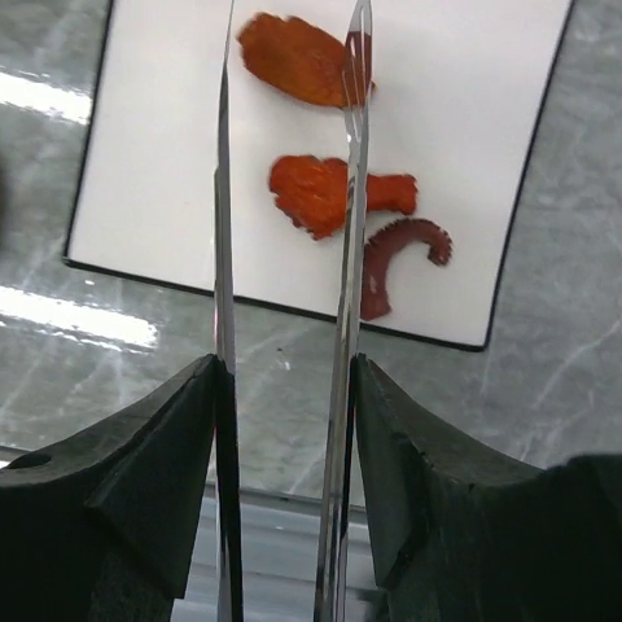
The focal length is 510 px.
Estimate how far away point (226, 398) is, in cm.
14.7
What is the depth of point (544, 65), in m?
0.252
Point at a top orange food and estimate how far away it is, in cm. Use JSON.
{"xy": [288, 52], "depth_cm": 23.4}
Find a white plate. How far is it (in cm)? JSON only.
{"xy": [461, 65], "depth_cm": 25.1}
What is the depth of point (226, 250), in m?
0.250
